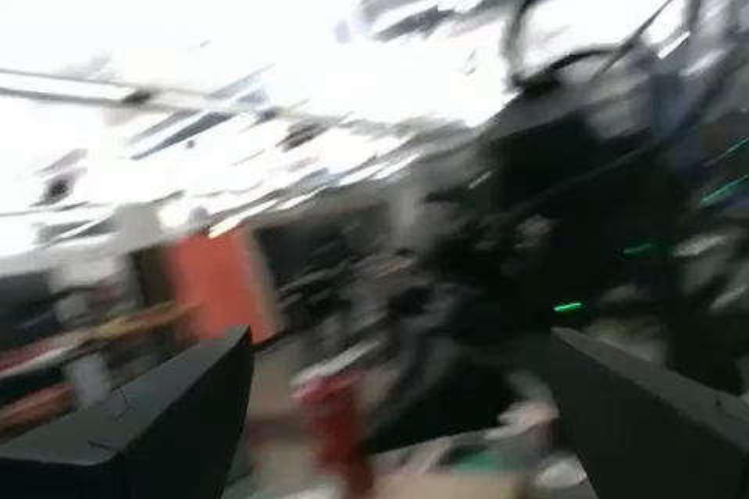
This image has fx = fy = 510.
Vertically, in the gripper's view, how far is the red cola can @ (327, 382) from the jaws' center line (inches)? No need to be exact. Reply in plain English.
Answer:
Offset is 8 inches down.
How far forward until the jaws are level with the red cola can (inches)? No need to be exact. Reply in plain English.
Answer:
Approx. 12 inches.
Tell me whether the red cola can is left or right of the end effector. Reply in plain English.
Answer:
That's left.
